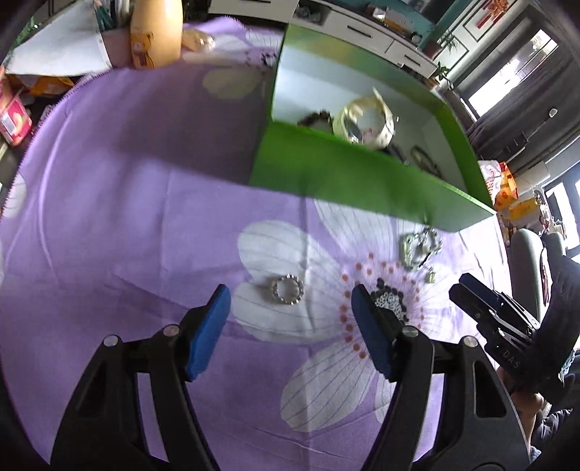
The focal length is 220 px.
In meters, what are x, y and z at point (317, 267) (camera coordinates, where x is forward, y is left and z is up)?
(0.170, -0.021, -0.029)

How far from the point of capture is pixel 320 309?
0.16 meters

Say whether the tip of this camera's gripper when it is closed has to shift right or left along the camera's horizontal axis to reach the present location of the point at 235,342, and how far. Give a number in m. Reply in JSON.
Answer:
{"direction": "left", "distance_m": 0.036}

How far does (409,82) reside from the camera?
0.24 meters

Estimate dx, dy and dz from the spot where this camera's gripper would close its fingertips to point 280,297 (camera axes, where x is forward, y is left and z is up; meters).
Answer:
(0.021, 0.007, -0.013)

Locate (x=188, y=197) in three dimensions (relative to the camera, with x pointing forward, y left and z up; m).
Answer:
(0.155, 0.077, 0.025)

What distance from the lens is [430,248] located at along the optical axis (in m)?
0.22

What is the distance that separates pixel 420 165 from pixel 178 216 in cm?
30.2

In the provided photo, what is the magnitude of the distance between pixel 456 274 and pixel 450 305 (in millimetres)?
44

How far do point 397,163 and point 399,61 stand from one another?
2152mm

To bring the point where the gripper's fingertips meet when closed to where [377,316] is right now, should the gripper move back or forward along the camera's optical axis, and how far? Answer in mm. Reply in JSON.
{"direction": "back", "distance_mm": 44}

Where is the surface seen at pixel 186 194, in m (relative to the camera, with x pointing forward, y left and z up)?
(0.156, 0.079, 0.027)

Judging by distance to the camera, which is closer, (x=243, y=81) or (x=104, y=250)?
(x=104, y=250)

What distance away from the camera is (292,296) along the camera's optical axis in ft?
0.51

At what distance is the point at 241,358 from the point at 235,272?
60mm

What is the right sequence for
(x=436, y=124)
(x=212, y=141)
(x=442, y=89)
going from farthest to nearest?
(x=442, y=89), (x=436, y=124), (x=212, y=141)

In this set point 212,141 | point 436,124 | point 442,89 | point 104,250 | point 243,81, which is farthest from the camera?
point 442,89

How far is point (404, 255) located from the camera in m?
0.20

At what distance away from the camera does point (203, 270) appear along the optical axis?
142 mm

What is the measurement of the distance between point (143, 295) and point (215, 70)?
0.857 ft

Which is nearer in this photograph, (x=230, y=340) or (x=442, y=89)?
(x=230, y=340)

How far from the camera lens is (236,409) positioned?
0.11 meters

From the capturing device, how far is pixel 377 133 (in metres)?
0.18

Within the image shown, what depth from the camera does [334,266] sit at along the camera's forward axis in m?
0.17

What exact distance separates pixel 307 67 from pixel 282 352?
0.33 meters

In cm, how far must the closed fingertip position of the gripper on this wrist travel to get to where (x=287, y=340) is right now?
4.5
